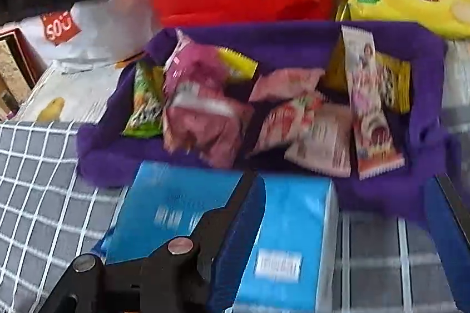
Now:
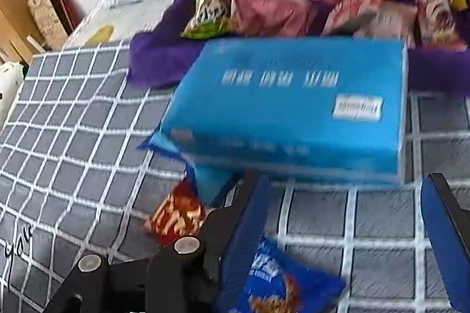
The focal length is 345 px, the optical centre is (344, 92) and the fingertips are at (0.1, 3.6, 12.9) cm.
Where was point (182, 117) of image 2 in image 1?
[124, 248]
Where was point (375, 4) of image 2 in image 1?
[307, 121]
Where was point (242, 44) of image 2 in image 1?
[172, 175]
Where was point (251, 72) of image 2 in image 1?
[181, 213]
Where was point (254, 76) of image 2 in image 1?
[184, 217]
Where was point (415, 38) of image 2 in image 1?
[350, 152]
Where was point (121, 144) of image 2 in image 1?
[77, 243]
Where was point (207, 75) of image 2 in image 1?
[142, 209]
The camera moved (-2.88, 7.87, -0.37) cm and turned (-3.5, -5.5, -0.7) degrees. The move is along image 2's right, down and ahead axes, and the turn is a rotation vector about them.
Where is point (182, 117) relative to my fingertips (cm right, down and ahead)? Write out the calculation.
Same point in image 1: (124, 248)
Lens distortion: too large to triangulate
Depth: about 20.4 cm
Right of the camera: about -10.5 cm
Down from the camera: about 1.6 cm
Offset = (right, down, depth) - fingertips = (-10.5, 1.6, 20.4) - (0.1, 3.6, 12.9) = (-10.6, -2.0, 7.5) cm
Would closing now pinch that exact spot? no
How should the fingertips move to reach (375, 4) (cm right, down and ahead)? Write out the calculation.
Same point in image 1: (307, 121)
Lens distortion: small
With the camera's turn undone = (307, 121) rotated by (3.5, 5.5, 0.7) degrees = (340, 99)
Disparity in y = 99 - 4 = 95 px
Pixels from centre = 99 - 92 = 7 px
Depth = (focal length * move down - pixels from centre * move ahead) / disparity = (345 * 7.87 - 7 * (-0.37)) / 95 = (2715.15 - (-2.59)) / 95 = 2717.74 / 95 = 28.6 cm
Right of the camera: about 2.7 cm
Down from the camera: about -7.6 cm
Offset = (right, down, depth) - fingertips = (2.7, -7.6, 28.6) - (0.1, 3.6, 12.9) = (2.6, -11.2, 15.7) cm
Would closing now pinch that exact spot? no
